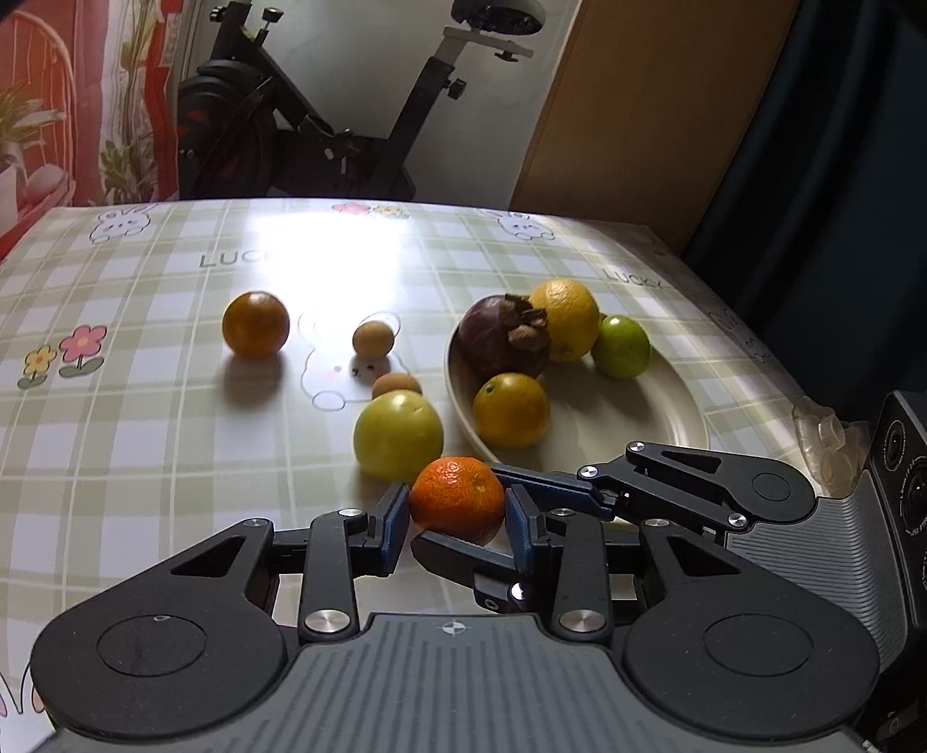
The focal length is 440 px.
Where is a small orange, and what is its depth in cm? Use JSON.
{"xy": [455, 497], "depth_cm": 14.4}
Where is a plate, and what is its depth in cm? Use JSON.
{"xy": [597, 411], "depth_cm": 29.2}
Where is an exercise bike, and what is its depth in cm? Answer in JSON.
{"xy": [233, 150], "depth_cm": 92.7}
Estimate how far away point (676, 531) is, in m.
0.09
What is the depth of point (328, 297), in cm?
31.5
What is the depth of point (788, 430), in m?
0.35
